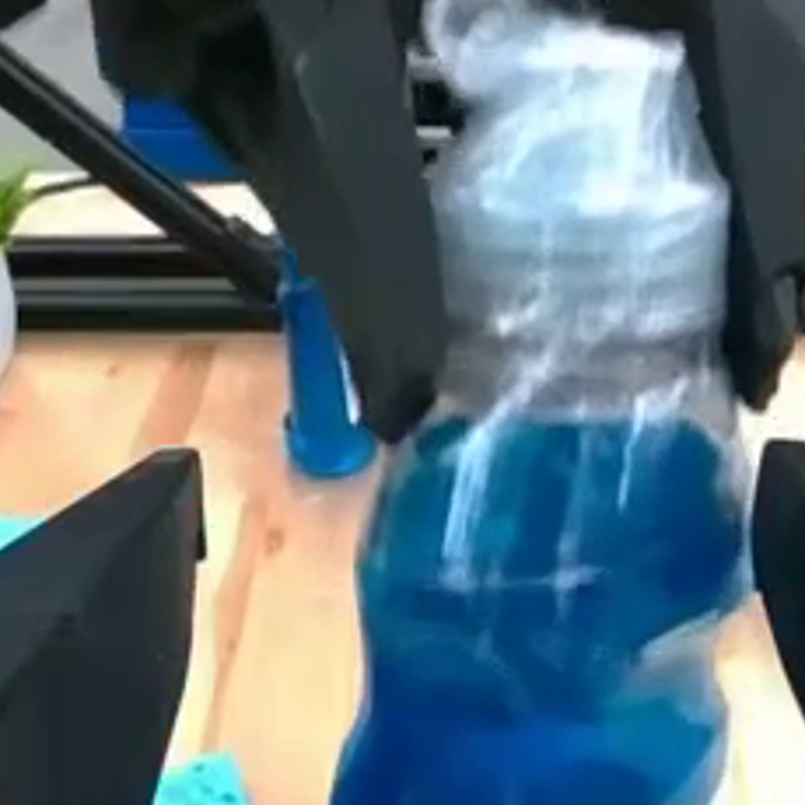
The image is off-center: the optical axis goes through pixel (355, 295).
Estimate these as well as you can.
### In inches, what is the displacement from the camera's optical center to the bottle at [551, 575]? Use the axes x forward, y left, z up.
(4.0, -0.7, -1.0)

